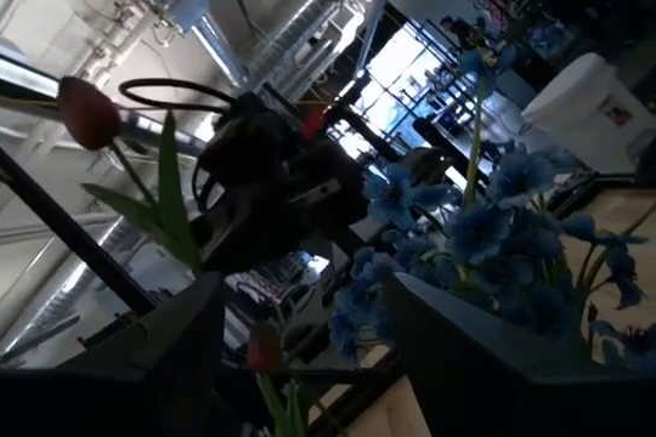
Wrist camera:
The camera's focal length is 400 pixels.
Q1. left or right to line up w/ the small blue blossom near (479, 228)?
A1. From what I can see, right.

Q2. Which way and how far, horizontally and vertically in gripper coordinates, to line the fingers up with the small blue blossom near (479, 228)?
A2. You'd move 4.0 inches to the right and 0.9 inches down.

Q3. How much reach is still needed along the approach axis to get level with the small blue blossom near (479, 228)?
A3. About 4.1 inches along the axis.

